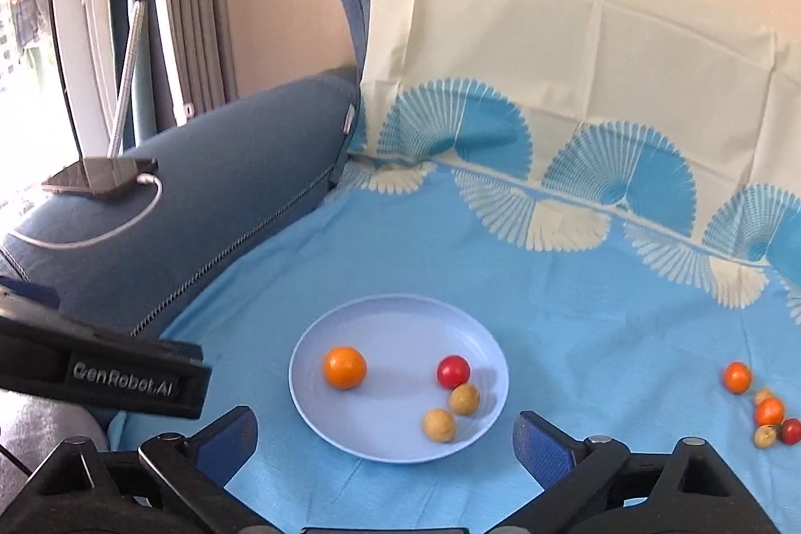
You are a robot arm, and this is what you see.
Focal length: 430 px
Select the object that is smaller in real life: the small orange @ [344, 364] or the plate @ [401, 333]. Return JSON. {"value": "small orange"}
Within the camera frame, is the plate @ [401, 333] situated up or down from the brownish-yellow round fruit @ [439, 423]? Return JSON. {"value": "up"}
